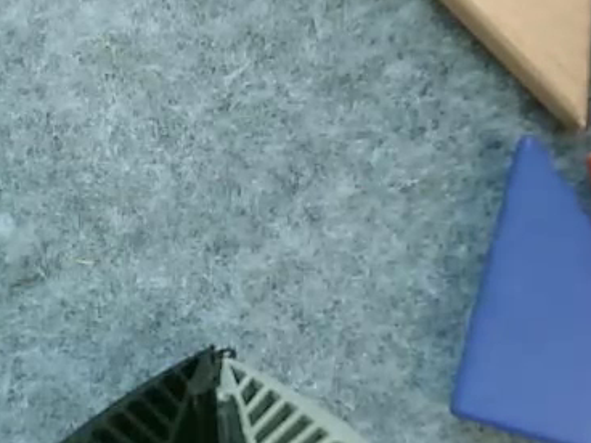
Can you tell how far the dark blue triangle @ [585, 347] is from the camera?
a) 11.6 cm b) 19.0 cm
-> a
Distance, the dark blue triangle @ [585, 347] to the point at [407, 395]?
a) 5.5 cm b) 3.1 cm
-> b
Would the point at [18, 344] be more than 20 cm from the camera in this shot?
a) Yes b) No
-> b
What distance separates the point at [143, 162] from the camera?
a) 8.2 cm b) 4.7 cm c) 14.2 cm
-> c
